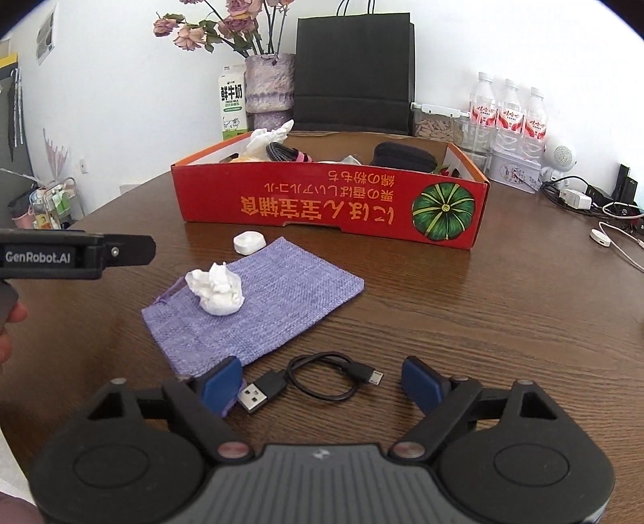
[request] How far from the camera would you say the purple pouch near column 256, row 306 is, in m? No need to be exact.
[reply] Approximately 0.20m.
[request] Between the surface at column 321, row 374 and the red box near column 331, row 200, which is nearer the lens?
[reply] The surface at column 321, row 374 is nearer the lens.
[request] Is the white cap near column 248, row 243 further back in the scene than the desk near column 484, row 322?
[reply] yes
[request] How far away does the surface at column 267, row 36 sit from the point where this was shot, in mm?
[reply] Close to 511mm.
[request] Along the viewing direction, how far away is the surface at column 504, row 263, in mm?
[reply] 254mm from the camera.
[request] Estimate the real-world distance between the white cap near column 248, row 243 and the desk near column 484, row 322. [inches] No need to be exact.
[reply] Close to 8in.
